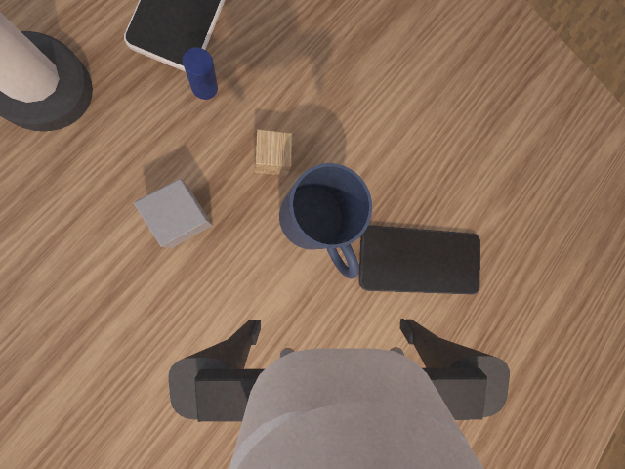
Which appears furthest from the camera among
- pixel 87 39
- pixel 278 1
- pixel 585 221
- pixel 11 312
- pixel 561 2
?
pixel 561 2

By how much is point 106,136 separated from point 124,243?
11.1 cm

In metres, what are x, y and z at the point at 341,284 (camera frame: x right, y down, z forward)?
(0.033, 0.058, 0.359)

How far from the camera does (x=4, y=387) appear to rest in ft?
0.941

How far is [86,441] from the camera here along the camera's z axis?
0.976 ft

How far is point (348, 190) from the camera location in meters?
0.311

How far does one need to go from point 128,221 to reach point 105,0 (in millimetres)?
233

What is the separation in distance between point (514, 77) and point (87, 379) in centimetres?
62.3

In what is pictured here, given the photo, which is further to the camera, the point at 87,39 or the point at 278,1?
the point at 278,1

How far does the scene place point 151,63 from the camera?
0.331 m

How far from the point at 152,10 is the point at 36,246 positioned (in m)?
0.267

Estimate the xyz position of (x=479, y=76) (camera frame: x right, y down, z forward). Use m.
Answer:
(0.222, -0.211, 0.415)

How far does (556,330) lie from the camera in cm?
41.6

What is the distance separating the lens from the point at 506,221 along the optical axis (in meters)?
0.410

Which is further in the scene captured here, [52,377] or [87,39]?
[87,39]

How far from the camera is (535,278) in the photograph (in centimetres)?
41.4

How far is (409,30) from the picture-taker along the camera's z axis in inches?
15.66
